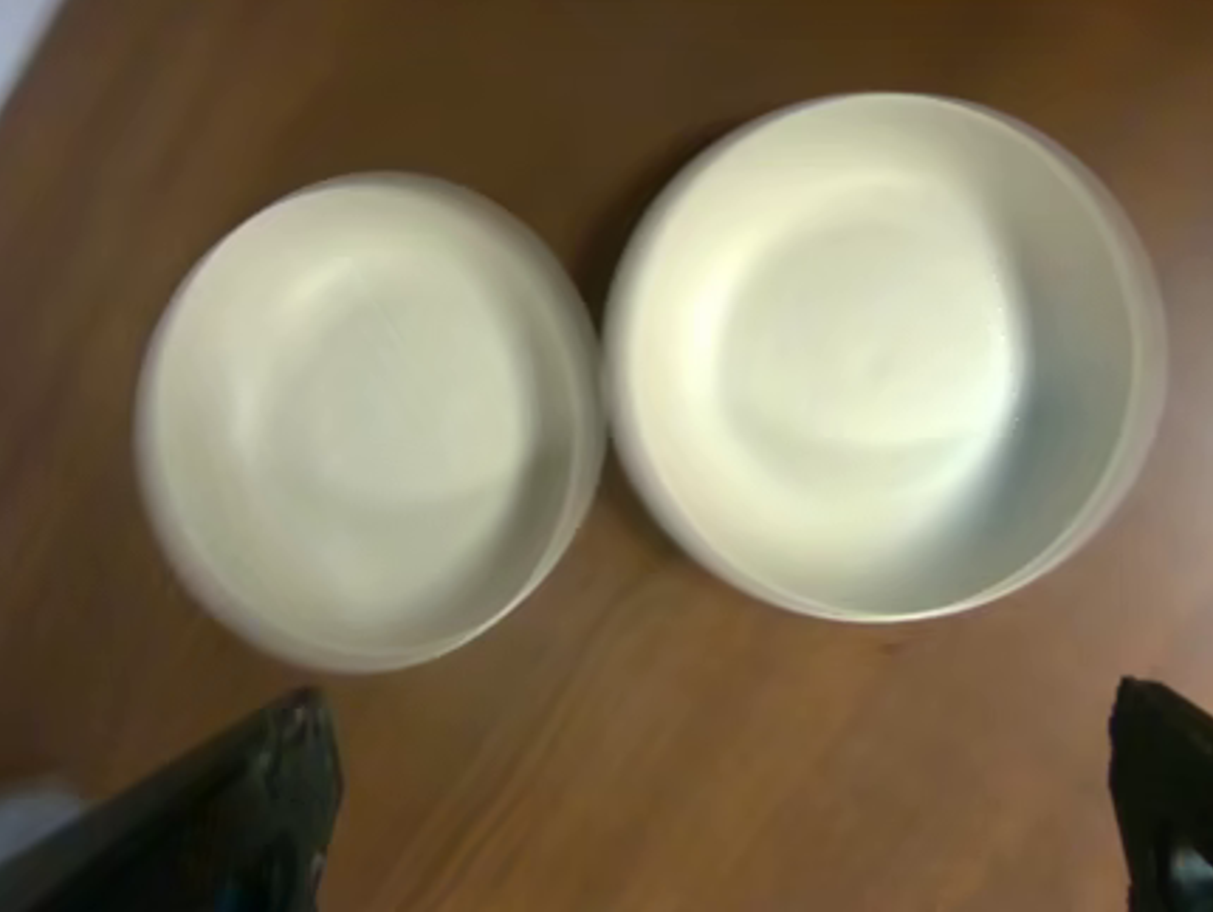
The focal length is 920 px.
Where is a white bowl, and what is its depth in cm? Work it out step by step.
Position in the image: (884, 331)
Opposite edges: (607, 357), (1163, 357)
Size in the image = 1163 - 607 = 556 px
Physical size ~ 23.0 cm
Distance from the camera = focal length * physical size / size in the image = 920 * 23.0 / 556 = 38.1 cm
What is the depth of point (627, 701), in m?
0.41
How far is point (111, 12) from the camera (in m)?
0.46
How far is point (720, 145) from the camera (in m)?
0.37
